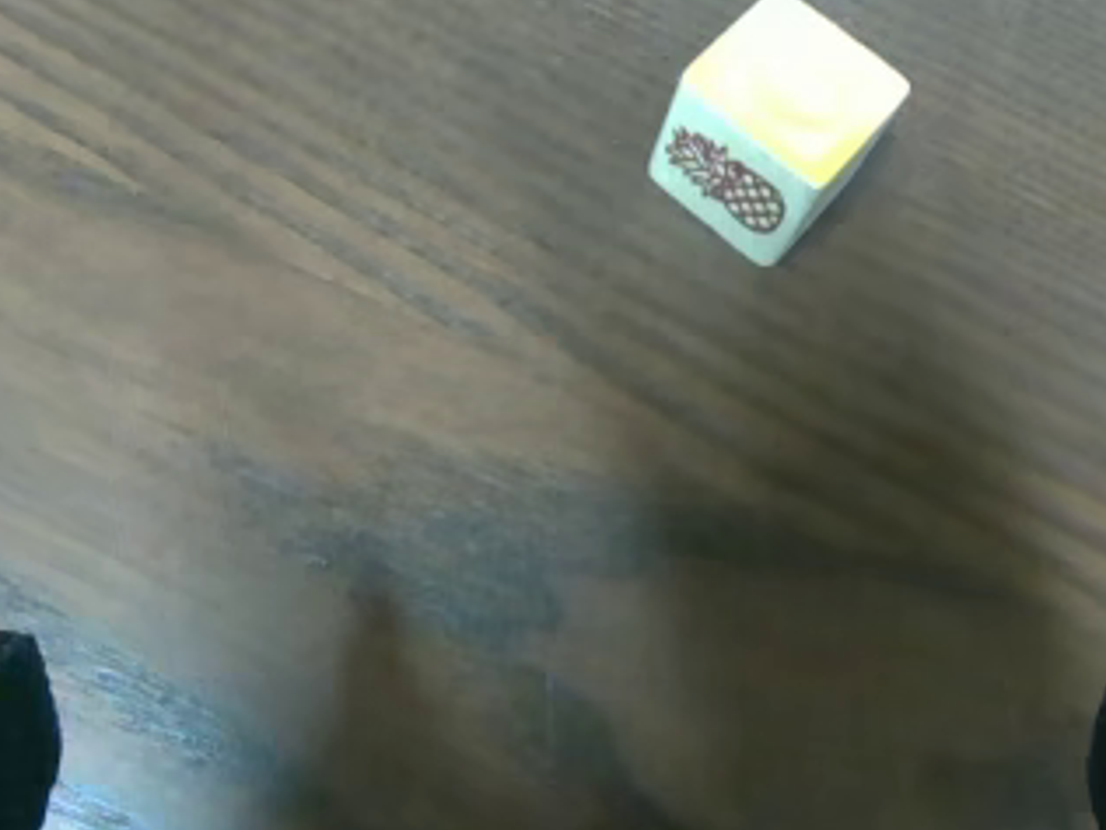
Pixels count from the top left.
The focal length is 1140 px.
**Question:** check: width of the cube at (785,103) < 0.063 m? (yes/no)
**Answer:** Yes

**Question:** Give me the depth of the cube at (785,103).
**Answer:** Around 18.3 cm

